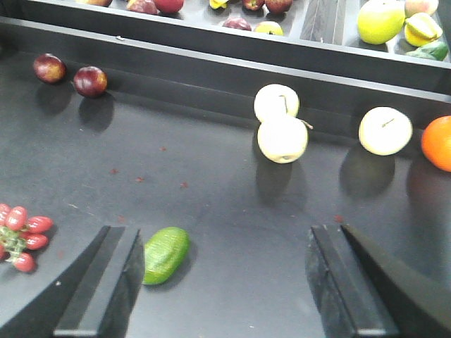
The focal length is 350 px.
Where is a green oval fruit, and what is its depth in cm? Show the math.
Location: (165, 255)
Edges: (165, 281), (168, 226)
Size in pixels = sqrt((168 - 165)^2 + (281 - 226)^2) = 55 px
Actual size ≈ 6.8 cm
Distance from the camera = focal length * actual size / size in pixels = 350 * 6.8 / 55 = 43.3 cm
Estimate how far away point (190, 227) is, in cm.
51.9
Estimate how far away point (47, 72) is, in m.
0.721
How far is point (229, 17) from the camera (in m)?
1.005
